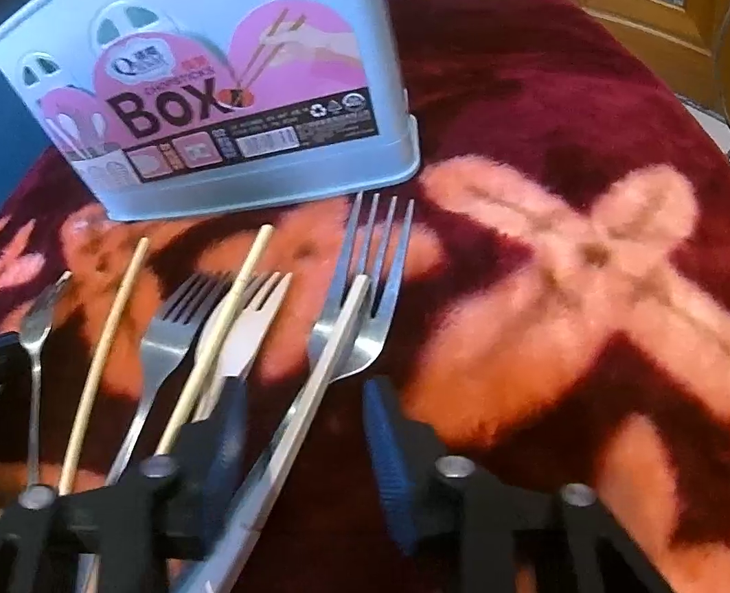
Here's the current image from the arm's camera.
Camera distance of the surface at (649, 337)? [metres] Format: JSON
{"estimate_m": 0.12}

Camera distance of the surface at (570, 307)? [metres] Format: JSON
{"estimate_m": 0.13}

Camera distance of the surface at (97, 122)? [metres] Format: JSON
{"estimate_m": 0.16}

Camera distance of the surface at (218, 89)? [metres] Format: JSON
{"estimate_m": 0.15}

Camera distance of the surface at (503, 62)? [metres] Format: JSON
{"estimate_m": 0.24}

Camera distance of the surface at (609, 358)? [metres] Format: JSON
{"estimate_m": 0.12}

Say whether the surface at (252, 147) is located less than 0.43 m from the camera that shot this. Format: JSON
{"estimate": true}

